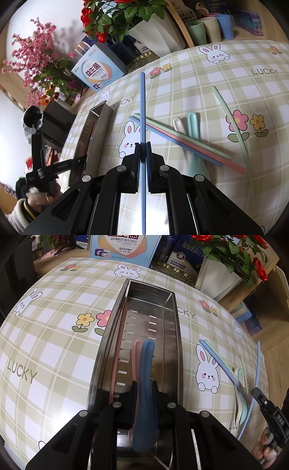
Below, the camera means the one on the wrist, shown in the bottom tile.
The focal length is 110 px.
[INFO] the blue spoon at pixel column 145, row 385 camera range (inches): 4.8
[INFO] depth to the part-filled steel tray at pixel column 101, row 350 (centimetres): 10.4
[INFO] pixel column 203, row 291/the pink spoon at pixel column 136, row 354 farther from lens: pixel column 203, row 291
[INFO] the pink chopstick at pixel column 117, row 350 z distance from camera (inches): 5.9
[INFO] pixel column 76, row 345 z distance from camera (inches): 5.4
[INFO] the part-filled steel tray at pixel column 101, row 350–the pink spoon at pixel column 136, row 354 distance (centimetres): 5.3
